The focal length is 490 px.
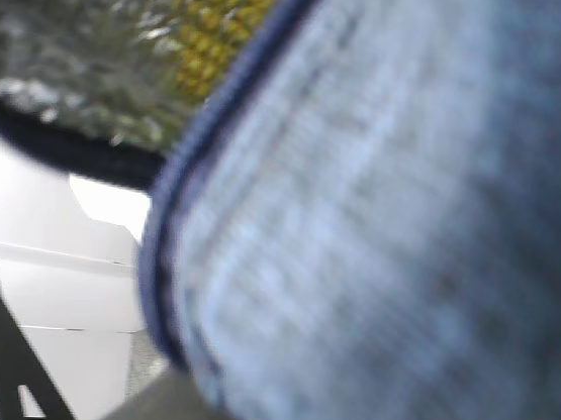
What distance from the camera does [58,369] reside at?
51.81 inches

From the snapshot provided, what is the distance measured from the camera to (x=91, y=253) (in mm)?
1003

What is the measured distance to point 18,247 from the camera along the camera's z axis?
88.8 centimetres

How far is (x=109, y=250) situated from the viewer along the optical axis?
1.029 metres

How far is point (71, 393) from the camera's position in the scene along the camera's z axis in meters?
1.350

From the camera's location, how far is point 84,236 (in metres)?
0.973

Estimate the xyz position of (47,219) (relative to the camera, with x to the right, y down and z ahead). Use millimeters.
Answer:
(-425, 17, 901)

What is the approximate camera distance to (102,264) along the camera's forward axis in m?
1.026

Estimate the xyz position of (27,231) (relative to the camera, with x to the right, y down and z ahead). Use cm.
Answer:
(-45.2, 3.9, 88.6)

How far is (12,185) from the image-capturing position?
32.55 inches

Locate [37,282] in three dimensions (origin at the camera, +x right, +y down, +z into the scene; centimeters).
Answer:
(-48.4, 14.4, 99.3)

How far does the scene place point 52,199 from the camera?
2.911 ft
